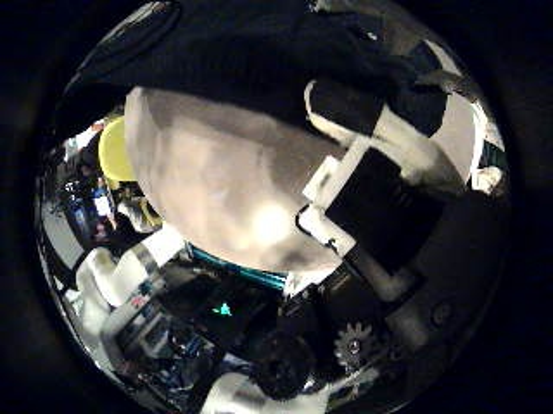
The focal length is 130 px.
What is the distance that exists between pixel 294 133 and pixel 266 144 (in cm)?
3.3

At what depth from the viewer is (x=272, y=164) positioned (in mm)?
145

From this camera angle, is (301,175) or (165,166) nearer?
(301,175)

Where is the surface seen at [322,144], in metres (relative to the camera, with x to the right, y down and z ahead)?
(0.051, -0.061, 0.120)

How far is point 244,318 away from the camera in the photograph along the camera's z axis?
0.251 metres

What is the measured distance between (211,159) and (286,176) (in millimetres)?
108

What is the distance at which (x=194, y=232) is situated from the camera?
24.0cm

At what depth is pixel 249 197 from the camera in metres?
0.169

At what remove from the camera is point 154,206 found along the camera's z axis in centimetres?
27.3

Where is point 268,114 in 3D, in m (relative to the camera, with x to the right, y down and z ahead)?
(-0.004, -0.098, 0.125)

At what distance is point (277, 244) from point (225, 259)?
0.126 m

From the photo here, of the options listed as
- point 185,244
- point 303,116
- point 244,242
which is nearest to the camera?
point 303,116

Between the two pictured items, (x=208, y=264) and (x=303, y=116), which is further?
(x=208, y=264)

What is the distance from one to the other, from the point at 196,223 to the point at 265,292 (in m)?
0.282

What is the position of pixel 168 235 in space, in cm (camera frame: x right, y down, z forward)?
(-32.0, 9.7, 32.7)

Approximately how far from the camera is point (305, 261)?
0.585ft

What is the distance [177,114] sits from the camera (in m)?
0.157

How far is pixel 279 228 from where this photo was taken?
172 millimetres

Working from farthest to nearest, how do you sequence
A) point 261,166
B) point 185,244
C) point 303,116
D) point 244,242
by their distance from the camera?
point 185,244
point 244,242
point 261,166
point 303,116

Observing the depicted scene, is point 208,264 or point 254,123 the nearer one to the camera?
point 254,123

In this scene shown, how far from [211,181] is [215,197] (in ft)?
0.080

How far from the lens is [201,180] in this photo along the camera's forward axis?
0.611ft

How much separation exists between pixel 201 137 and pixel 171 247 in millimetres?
350
